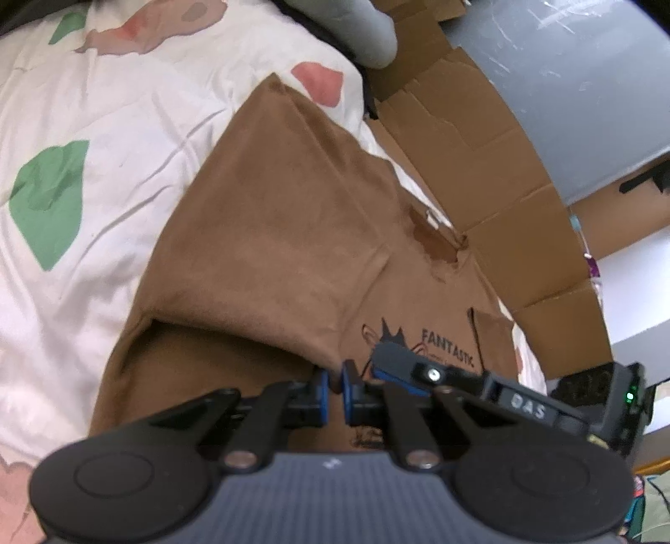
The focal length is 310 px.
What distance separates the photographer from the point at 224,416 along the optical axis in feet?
0.257

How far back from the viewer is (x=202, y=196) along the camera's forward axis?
0.538 feet

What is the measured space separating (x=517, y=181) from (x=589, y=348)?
394 millimetres

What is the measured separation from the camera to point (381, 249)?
278mm

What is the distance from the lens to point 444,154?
491 millimetres

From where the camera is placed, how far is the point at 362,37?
28.8 centimetres

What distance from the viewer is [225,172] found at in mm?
178

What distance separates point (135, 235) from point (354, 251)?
168 millimetres

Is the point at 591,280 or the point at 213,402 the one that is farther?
the point at 591,280

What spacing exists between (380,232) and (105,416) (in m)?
0.263

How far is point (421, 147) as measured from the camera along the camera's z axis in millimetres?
503

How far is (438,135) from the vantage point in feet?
1.568

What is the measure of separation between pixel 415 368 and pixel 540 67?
55.6 cm

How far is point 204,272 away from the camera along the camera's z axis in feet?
0.489

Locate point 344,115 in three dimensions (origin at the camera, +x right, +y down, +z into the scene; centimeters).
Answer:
(1.5, -19.2, 30.0)

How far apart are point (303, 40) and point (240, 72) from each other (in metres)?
0.096

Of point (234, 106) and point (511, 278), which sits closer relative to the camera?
point (234, 106)

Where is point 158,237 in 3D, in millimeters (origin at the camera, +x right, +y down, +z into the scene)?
(-90, -28, 143)

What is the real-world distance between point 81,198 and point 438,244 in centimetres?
37.7

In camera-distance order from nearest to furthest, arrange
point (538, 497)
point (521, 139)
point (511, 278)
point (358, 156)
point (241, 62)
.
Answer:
point (538, 497)
point (241, 62)
point (358, 156)
point (521, 139)
point (511, 278)

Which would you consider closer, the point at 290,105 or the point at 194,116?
the point at 194,116

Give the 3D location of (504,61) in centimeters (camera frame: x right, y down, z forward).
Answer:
(29.7, -39.5, 35.7)

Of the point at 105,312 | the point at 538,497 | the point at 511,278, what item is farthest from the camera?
the point at 511,278
